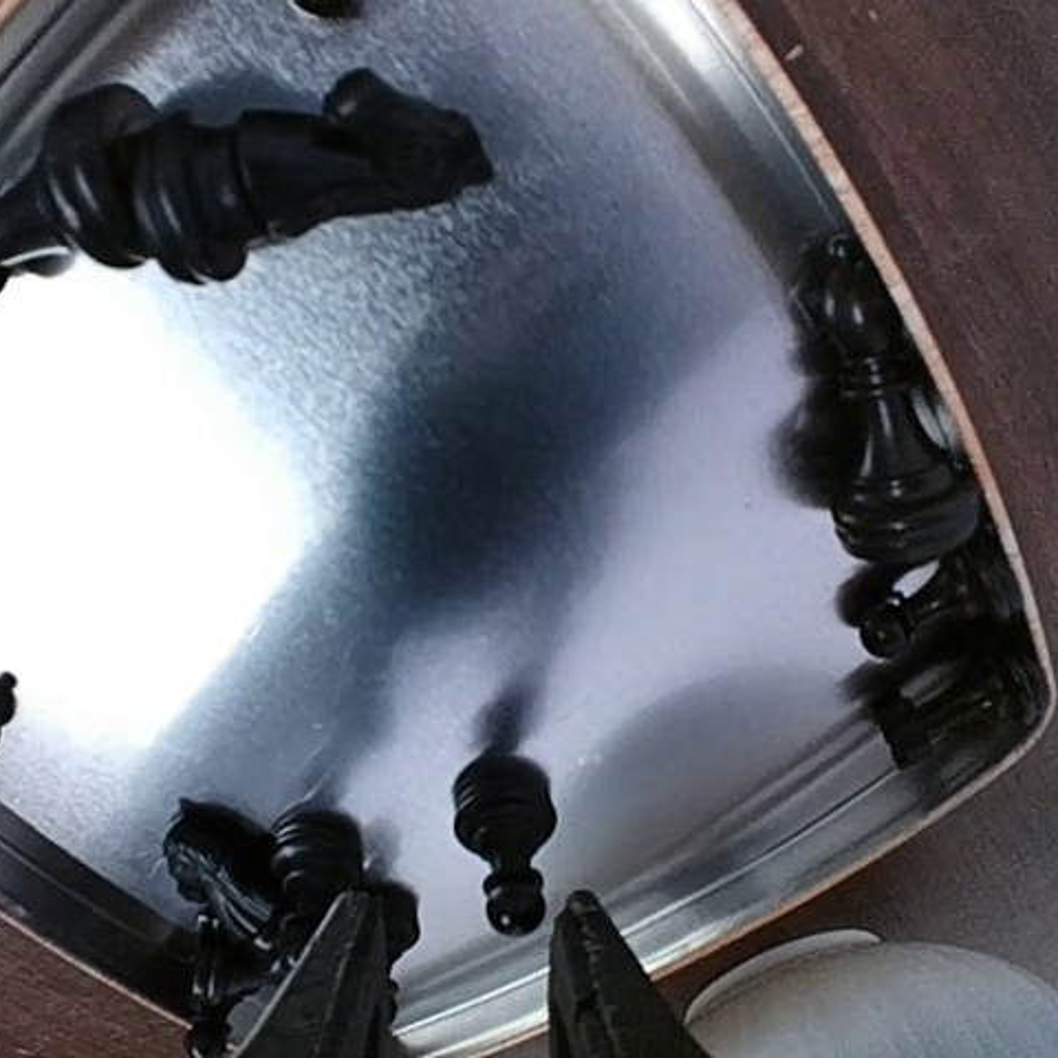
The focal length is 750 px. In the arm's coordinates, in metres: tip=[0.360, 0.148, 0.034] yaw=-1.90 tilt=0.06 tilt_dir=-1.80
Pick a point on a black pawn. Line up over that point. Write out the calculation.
Black pawn: pixel (505, 821)
Going straight down, the gripper lands at: (465, 889)
Offset right in the picture ≈ 0.006 m
Offset up in the picture ≈ 0.004 m
Picture right, in the arm's axes = (cos(yaw), sin(yaw)) = (cos(-1.90), sin(-1.90)) = (-0.323, -0.946)
Picture up, in the arm's axes = (-sin(yaw), cos(yaw)) = (0.946, -0.323)
Move = offset right * picture right + offset up * picture up = 0.006 * (-0.323, -0.946) + 0.004 * (0.946, -0.323) = (0.002, -0.007) m
New position = tip + move = (0.360, 0.148) + (0.002, -0.007) = (0.362, 0.141) m
Distance to move = sqrt(0.002^2 + (-0.007)^2) = 0.007 m
Lined up before the move (within 0.02 m)? 0.007 < 0.02, so yes
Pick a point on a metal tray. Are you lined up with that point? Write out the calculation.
Metal tray: pixel (380, 494)
Going straight down, the gripper lands at: (465, 889)
Offset right in the picture ≈ -0.009 m
Offset up in the picture ≈ 0.054 m
Picture right, in the arm's axes = (cos(yaw), sin(yaw)) = (cos(-1.90), sin(-1.90)) = (-0.323, -0.946)
Picture up, in the arm's axes = (-sin(yaw), cos(yaw)) = (0.946, -0.323)
Move = offset right * picture right + offset up * picture up = -0.009 * (-0.323, -0.946) + 0.054 * (0.946, -0.323) = (0.054, -0.009) m
New position = tip + move = (0.360, 0.148) + (0.054, -0.009) = (0.414, 0.139) m
Distance to move = sqrt(0.054^2 + (-0.009)^2) = 0.055 m
Lined up (within 0.02 m)? 0.055 >= 0.02, so no
